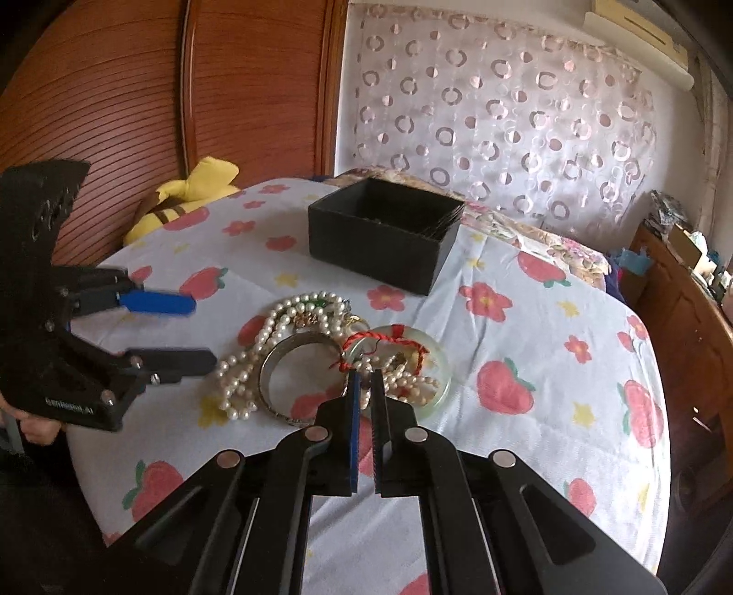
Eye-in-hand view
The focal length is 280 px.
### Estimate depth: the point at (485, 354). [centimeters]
About 20.3 centimeters

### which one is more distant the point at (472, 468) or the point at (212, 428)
The point at (212, 428)

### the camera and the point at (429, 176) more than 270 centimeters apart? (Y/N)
N

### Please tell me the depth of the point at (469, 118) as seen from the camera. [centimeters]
About 152.1 centimeters

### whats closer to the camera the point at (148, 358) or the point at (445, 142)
The point at (148, 358)

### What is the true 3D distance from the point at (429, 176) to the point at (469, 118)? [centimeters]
About 56.0 centimeters

